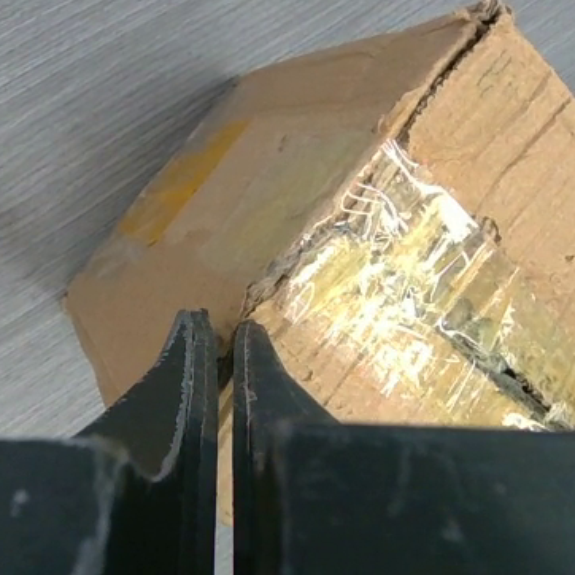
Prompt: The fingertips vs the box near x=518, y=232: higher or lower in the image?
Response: lower

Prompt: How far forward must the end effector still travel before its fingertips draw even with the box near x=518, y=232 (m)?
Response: 0.033 m

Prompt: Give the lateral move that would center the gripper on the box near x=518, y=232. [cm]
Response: right by 8.3 cm

